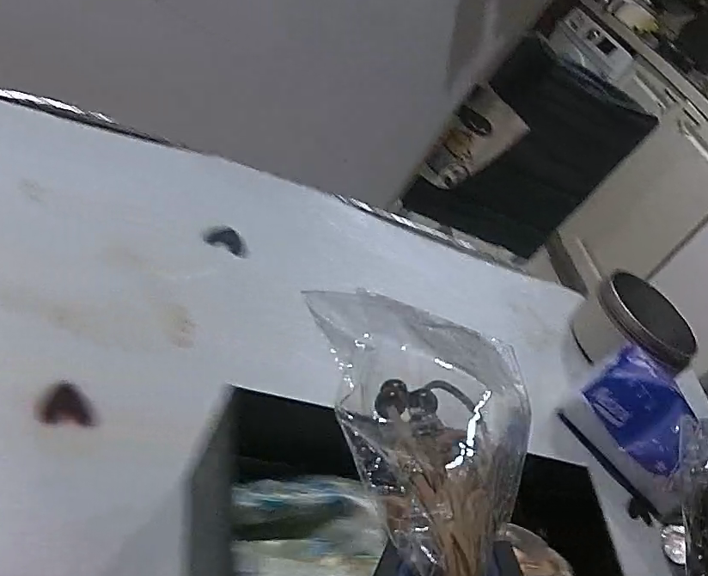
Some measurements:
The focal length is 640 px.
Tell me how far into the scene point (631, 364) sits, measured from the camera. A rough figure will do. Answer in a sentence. The depth of point (631, 364) is 45 centimetres.
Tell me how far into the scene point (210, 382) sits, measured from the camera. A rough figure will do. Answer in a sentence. The depth of point (210, 382) is 34 centimetres.
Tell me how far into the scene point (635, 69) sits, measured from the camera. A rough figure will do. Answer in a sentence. The depth of point (635, 69) is 234 centimetres.
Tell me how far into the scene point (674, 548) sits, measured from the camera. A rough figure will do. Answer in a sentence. The depth of point (674, 548) is 40 centimetres.
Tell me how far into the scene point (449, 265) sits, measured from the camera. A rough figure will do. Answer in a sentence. The depth of point (449, 265) is 54 centimetres.
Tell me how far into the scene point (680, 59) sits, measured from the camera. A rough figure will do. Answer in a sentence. The depth of point (680, 59) is 239 centimetres.
